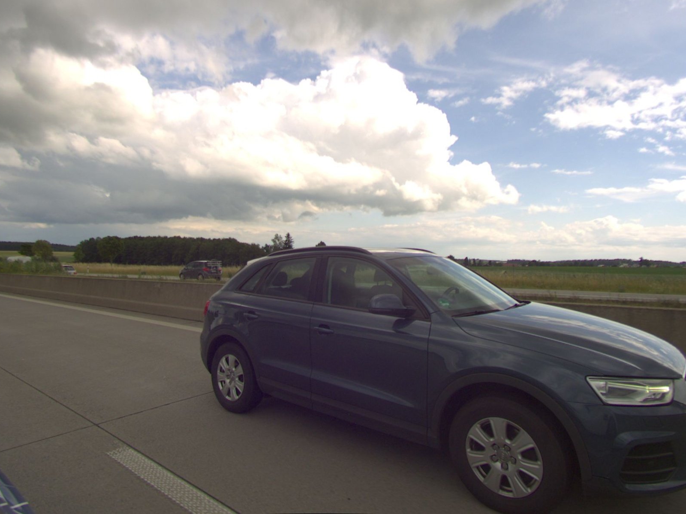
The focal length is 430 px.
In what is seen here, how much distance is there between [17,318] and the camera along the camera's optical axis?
1121 centimetres

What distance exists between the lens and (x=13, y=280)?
20.5m

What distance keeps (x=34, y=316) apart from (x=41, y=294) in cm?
726

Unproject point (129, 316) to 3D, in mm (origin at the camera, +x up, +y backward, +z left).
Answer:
(-1577, -11297, 5898)

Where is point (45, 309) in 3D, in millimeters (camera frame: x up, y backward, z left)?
(-1654, -13422, 9817)

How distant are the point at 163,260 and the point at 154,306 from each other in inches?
284

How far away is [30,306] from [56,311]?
2.78 m

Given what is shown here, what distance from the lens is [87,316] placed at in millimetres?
11546

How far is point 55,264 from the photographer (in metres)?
22.1

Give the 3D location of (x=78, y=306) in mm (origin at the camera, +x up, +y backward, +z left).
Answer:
(-1649, -14263, 9239)

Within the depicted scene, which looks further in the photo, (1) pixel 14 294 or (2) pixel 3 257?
(2) pixel 3 257

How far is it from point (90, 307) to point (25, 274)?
31.8 feet

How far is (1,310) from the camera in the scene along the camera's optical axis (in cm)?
1320

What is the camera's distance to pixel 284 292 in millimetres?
5455

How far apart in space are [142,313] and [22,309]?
5.05 metres

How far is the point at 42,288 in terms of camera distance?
17724 mm

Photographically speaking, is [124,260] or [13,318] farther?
[13,318]

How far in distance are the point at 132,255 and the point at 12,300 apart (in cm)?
1530

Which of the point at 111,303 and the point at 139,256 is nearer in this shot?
the point at 139,256

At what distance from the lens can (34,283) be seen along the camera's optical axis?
18.4 m

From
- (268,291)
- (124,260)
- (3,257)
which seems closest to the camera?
(268,291)

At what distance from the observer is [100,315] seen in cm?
1180

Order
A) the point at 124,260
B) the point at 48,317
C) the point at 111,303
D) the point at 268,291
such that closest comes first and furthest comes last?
the point at 268,291 < the point at 124,260 < the point at 48,317 < the point at 111,303
